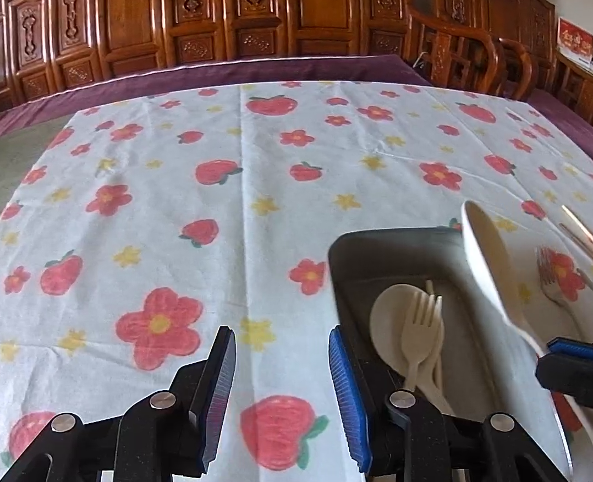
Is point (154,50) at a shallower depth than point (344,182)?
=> No
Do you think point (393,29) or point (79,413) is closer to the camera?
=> Point (79,413)
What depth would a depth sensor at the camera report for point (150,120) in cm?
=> ~47 cm
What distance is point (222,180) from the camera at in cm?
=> ~36 cm
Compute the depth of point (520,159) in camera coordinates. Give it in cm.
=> ~43 cm
